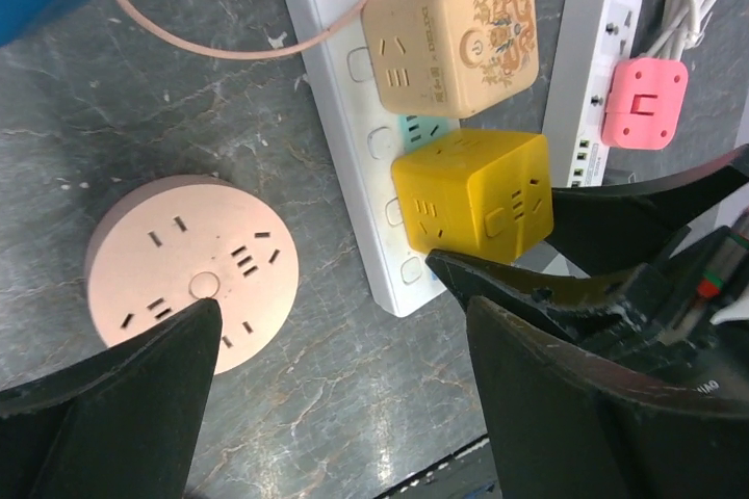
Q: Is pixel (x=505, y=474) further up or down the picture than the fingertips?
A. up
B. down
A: B
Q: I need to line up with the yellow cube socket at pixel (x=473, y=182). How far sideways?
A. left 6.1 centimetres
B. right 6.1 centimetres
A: B
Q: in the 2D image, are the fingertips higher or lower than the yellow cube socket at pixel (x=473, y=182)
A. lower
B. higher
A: A
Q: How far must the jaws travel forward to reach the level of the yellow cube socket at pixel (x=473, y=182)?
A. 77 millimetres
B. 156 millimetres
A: A
